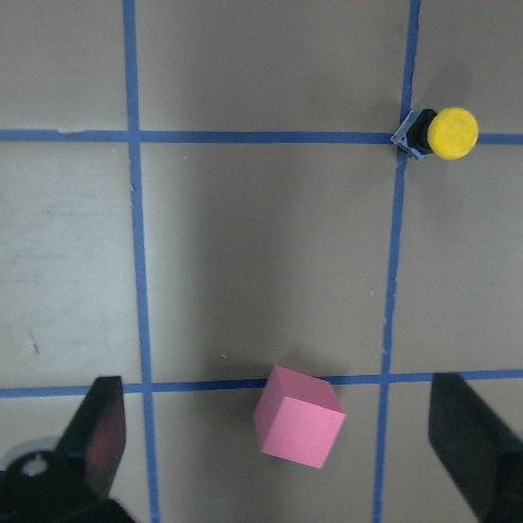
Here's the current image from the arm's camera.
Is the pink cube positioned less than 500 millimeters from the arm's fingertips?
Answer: yes
